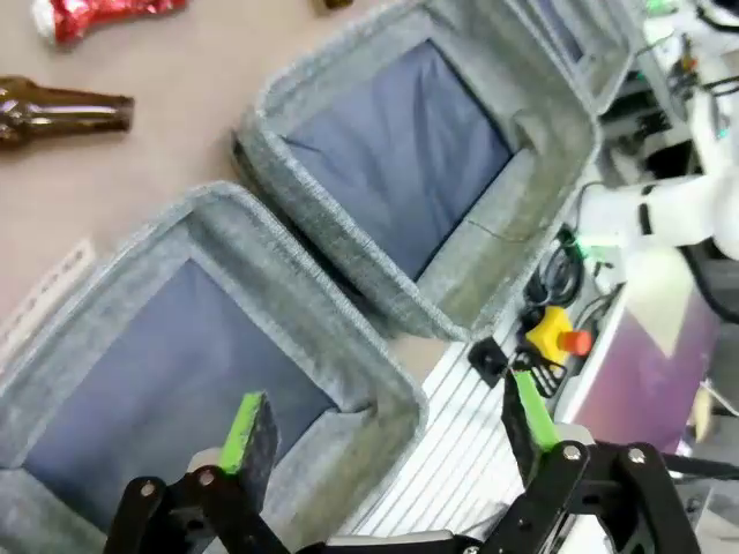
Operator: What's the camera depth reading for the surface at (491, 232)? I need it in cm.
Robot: approximately 37.9 cm
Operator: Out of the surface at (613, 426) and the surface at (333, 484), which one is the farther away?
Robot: the surface at (613, 426)
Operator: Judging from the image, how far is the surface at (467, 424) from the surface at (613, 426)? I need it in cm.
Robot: approximately 33.3 cm
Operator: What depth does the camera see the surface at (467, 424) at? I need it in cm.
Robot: approximately 59.4 cm
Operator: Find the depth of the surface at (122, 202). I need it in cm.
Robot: approximately 25.4 cm
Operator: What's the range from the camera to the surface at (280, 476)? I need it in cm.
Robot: approximately 30.1 cm
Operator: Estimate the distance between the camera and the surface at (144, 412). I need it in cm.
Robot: approximately 25.5 cm
